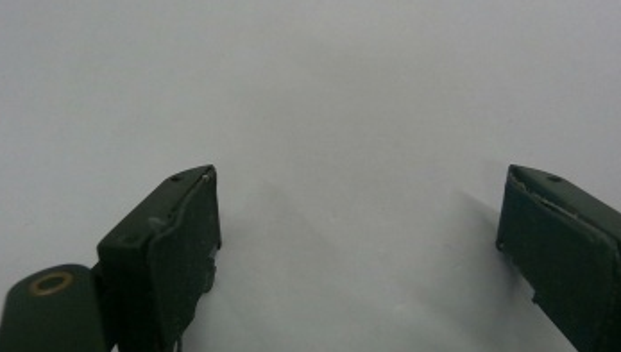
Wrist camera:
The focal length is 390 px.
please estimate depth for the spot at (503,129)
Around 0.145 meters

Which is the far one, the spot at (584,199) or the spot at (419,95)?
The spot at (419,95)

Between the spot at (584,199) and the spot at (419,95), what's the distance?
Around 0.082 meters

Please tell me the depth of the spot at (219,93) as seen from the camera.
Around 0.153 meters

how far is the spot at (595,150) from the spot at (484,340) in real life
Around 0.085 meters

